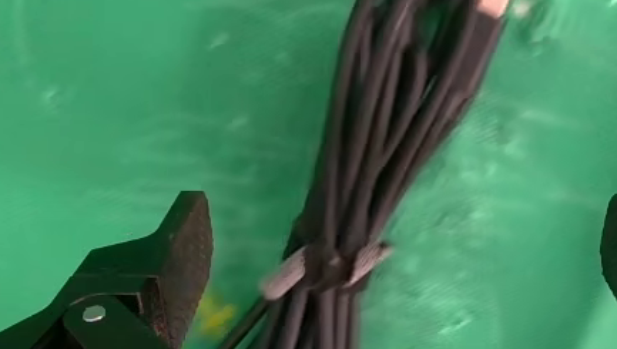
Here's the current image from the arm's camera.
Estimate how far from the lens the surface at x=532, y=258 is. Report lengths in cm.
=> Around 18.3 cm.
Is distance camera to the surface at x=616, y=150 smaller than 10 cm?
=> No
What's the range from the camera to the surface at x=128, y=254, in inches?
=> Somewhere near 5.1 in.
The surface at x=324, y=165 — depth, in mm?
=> 157 mm from the camera.
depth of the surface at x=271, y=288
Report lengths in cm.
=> That's 16.7 cm.
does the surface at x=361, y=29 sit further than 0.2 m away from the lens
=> No
